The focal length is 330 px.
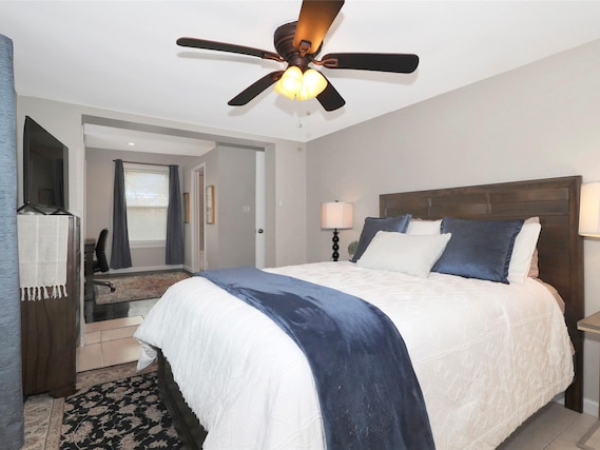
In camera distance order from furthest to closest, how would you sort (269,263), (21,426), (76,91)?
(269,263) → (76,91) → (21,426)

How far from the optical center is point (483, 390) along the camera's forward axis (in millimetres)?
1521

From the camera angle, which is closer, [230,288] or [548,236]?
[230,288]

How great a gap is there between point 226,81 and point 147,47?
69 centimetres

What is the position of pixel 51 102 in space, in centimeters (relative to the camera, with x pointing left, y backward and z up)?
(239, -324, 117)

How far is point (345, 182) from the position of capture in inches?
167

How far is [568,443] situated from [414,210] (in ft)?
6.63

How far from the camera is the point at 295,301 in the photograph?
1.52 m

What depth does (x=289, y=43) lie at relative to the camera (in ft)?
5.89

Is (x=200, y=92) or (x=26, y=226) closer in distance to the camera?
(x=26, y=226)

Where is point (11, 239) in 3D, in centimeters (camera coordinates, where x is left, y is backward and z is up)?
(153, -180, -8)

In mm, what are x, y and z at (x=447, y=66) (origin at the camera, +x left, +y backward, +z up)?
(-1137, -2554, 1217)

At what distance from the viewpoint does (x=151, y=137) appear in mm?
5513

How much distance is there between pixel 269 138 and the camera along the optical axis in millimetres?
4655

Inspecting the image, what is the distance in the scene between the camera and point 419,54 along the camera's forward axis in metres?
2.38

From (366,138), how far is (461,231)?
187 centimetres

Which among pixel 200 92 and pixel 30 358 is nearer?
pixel 30 358

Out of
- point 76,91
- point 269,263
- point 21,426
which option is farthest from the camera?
point 269,263

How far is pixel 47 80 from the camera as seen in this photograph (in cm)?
283

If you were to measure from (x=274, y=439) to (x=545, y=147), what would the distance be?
8.56 ft

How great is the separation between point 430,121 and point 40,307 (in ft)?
11.4

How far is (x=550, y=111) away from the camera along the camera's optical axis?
2.35 meters

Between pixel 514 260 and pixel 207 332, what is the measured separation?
1.96 m
